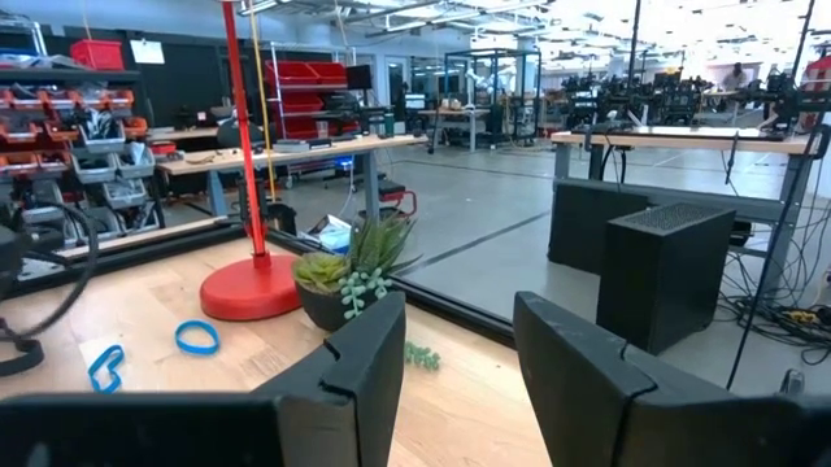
- what depth is the plant located at (318, 267) at
A. 21.1 centimeters B. 43.8 centimeters C. 30.4 centimeters
- B. 43.8 centimeters
- To pick up the plant located at (318, 267), how wide is it across?
A. 5.9 centimeters B. 8.5 centimeters
- A. 5.9 centimeters
